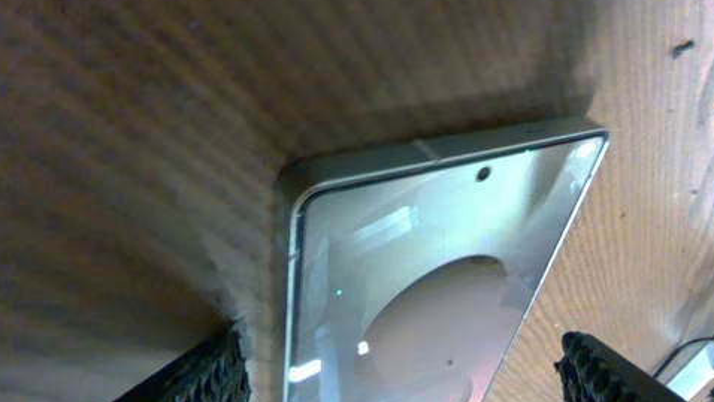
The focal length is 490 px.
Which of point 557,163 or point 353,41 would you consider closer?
point 353,41

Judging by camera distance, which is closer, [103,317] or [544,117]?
[103,317]

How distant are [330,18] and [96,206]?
1.66 inches

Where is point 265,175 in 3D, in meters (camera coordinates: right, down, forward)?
(-0.015, -0.004, 0.081)

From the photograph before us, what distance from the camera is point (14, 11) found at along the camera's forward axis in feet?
0.174

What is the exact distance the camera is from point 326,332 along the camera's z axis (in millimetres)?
101

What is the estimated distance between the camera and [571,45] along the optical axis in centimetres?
10.0

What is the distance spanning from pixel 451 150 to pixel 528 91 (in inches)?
1.04

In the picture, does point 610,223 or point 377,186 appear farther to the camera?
point 610,223

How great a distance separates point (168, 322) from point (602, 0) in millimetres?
107

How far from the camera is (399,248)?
96 millimetres

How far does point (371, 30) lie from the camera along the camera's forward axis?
0.074m

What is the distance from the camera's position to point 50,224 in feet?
0.227

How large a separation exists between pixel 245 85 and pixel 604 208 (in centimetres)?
13.8

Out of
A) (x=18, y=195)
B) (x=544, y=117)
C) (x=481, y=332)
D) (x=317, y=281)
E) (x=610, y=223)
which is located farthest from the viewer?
(x=610, y=223)

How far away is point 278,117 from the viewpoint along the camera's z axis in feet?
0.248

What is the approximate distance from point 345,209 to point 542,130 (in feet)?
0.164

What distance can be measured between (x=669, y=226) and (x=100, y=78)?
0.237 metres

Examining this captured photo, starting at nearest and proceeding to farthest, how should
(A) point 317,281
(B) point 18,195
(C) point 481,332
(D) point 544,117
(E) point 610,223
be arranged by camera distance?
(B) point 18,195 < (A) point 317,281 < (D) point 544,117 < (C) point 481,332 < (E) point 610,223

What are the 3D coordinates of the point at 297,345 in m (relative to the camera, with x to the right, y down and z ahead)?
(-0.011, 0.029, 0.099)

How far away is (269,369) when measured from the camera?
0.114 m

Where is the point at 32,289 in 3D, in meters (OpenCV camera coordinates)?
(-0.046, 0.012, 0.074)

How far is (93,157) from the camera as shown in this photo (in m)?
0.066
